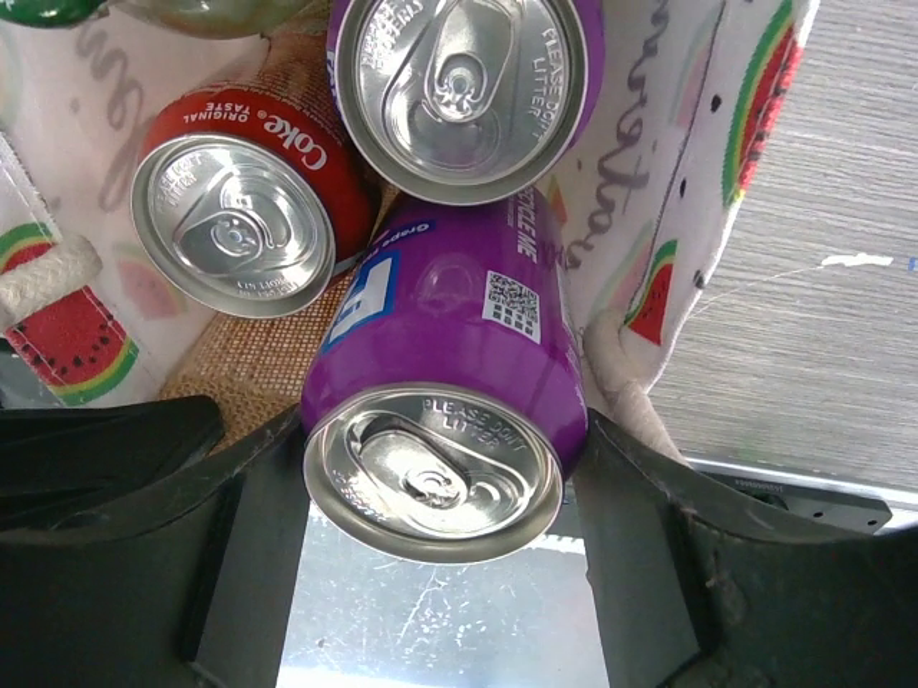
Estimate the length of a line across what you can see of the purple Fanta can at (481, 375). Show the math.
True size: about 5.9 cm
Endpoints: (304, 388), (579, 369)
Apparent size = sqrt((579 - 304)^2 + (388 - 369)^2) = 276 px
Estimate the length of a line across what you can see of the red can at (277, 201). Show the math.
True size: about 5.9 cm
Endpoints: (201, 88), (329, 277)
Apparent size = sqrt((329 - 201)^2 + (277 - 88)^2) = 228 px
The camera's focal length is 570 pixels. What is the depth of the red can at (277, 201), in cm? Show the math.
Distance = focal length * true size / apparent size = 570 * 5.9 / 228 = 14.8 cm
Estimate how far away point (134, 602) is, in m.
0.066
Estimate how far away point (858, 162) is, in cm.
24.0
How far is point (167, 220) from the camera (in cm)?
14.7
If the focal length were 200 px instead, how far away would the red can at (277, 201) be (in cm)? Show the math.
Distance = focal length * true size / apparent size = 200 * 5.9 / 228 = 5.2 cm
